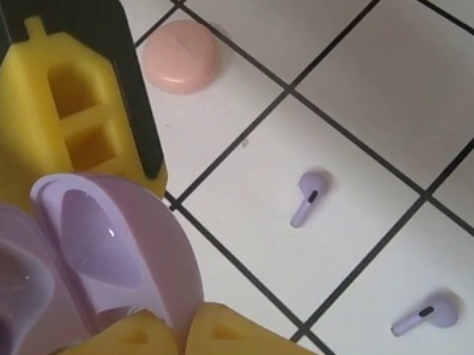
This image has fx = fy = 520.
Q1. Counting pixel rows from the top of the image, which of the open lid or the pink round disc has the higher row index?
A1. the open lid

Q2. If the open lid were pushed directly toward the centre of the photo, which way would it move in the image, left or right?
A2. right

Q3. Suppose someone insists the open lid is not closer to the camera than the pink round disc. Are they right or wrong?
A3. wrong

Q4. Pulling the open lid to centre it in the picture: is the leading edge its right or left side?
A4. right

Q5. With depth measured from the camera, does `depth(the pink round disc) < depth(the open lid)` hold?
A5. no

